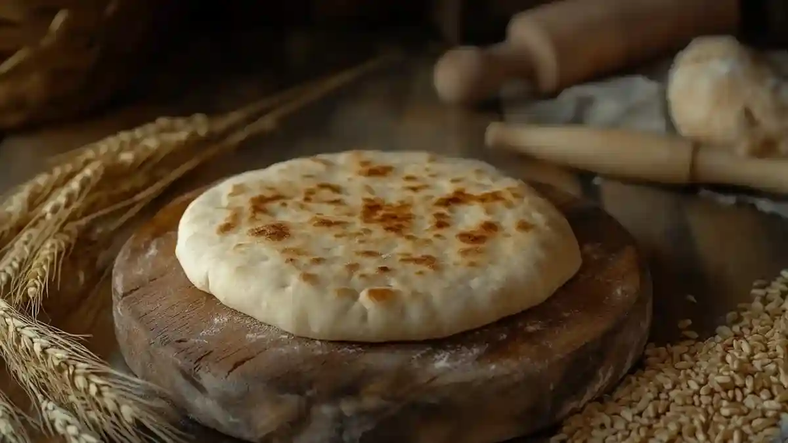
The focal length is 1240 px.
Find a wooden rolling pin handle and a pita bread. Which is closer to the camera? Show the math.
Wooden rolling pin handle: at (599, 151), depth ≈ 71.2 cm
Pita bread: at (377, 245), depth ≈ 54.4 cm
Comparison: 54.4 < 71.2
Closer: pita bread
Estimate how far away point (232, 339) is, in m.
0.510
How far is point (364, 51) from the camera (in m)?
0.963
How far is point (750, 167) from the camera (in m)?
0.682
